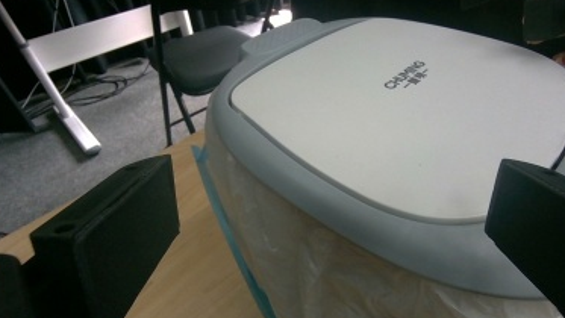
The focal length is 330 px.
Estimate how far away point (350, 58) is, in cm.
19.6
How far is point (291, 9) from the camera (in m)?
1.532
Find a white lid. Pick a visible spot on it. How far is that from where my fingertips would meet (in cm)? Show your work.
Where the fingertips would meet: at (329, 181), depth ≈ 11.4 cm
White lid: at (402, 102), depth ≈ 16.1 cm
Forward = object depth − fingertip depth = 16.1 − 11.4 = 4.7 cm
Right of the fingertips ≈ 4.0 cm
Down from the fingertips ≈ -3.5 cm
Total distance = √(forward² + right² + down²) = √(4.7² + 4.0² + (-3.5)²) = 7.1 cm
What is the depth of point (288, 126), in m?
0.152
